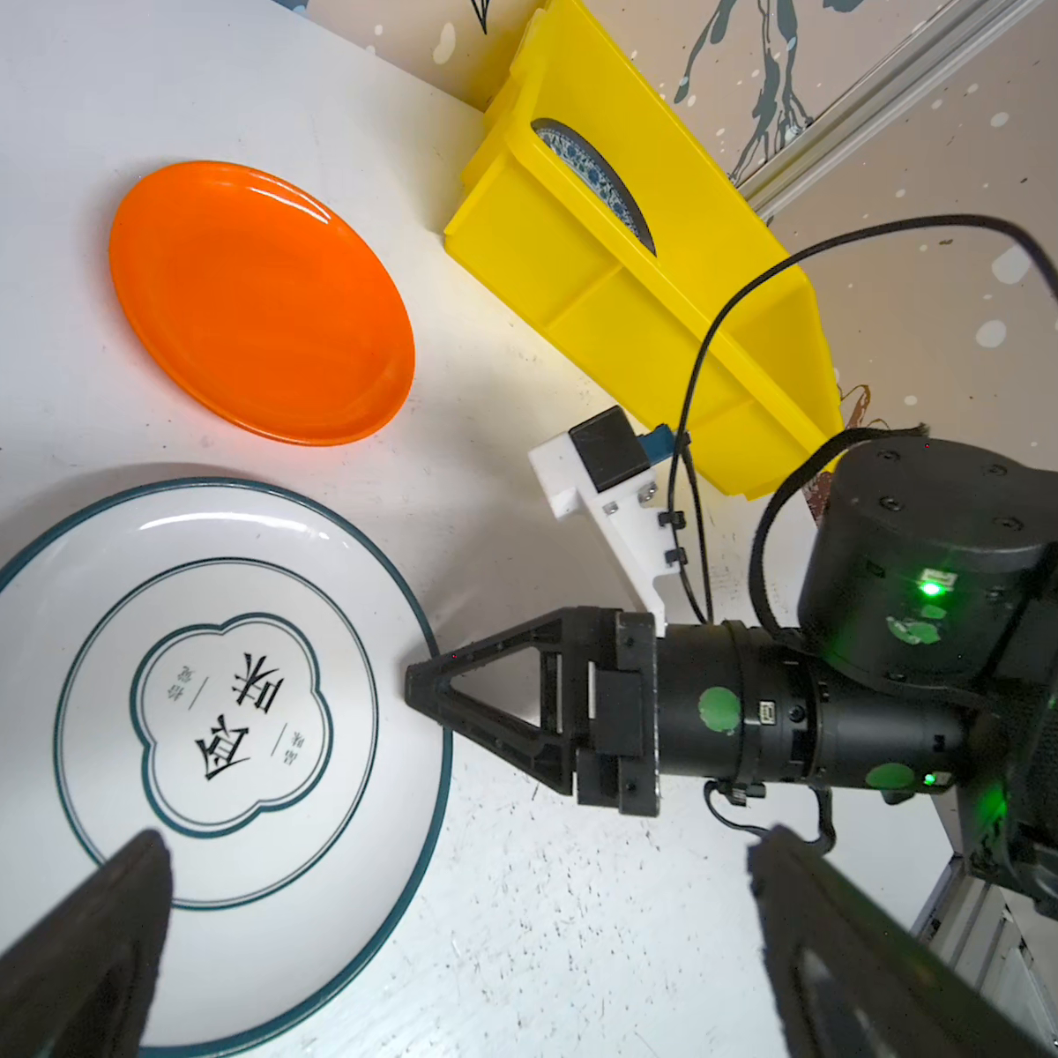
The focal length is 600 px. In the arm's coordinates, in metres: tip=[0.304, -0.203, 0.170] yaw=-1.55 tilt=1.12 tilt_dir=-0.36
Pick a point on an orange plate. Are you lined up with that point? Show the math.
Orange plate: at (255, 292)
Where the gripper would land if it went straight down: (186, 868)
Error right in the picture ≈ -0.020 m (measured parallel to the ground, though from here the point appears right of the landing spot)
Error up in the picture ≈ 0.240 m
Picture right, in the arm's axes = (cos(yaw), sin(yaw)) = (cos(-1.55), sin(-1.55)) = (0.021, -1.000)
Picture up, in the arm's axes = (-sin(yaw), cos(yaw)) = (1.000, 0.021)
Move = error right * picture right + error up * picture up = -0.020 * (0.021, -1.000) + 0.240 * (1.000, 0.021) = (0.240, 0.025) m
New position = tip + move = (0.304, -0.203) + (0.240, 0.025) = (0.544, -0.178) m
Distance to move = sqrt(0.240^2 + 0.025^2) = 0.241 m
Lined up (within 0.02 m)? 0.241 >= 0.02, so no
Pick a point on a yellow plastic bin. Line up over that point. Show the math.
Yellow plastic bin: at (619, 302)
Where the gripper would land if it went straight down: (186, 868)
Error right in the picture ≈ 0.198 m
Error up in the picture ≈ 0.319 m
Picture right, in the arm's axes = (cos(yaw), sin(yaw)) = (cos(-1.55), sin(-1.55)) = (0.021, -1.000)
Picture up, in the arm's axes = (-sin(yaw), cos(yaw)) = (1.000, 0.021)
Move = error right * picture right + error up * picture up = 0.198 * (0.021, -1.000) + 0.319 * (1.000, 0.021) = (0.323, -0.191) m
New position = tip + move = (0.304, -0.203) + (0.323, -0.191) = (0.627, -0.394) m
Distance to move = sqrt(0.323^2 + (-0.191)^2) = 0.375 m
Already lined up (within 0.02 m)? 0.375 >= 0.02, so no
